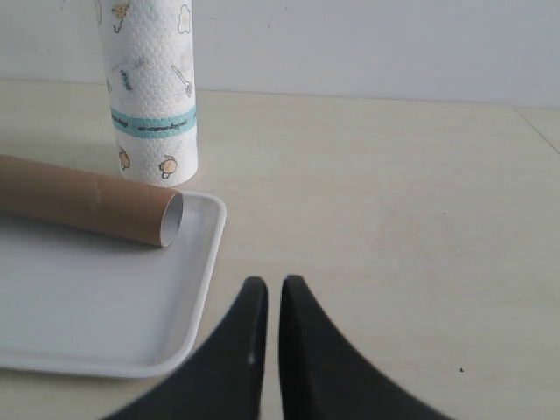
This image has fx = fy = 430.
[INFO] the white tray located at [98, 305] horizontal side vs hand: left
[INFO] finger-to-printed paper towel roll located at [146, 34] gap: 313 mm
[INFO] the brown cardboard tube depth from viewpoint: 357 mm
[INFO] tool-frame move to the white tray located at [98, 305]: left by 131 mm / down by 120 mm / forward by 173 mm
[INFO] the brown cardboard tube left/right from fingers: left by 157 mm
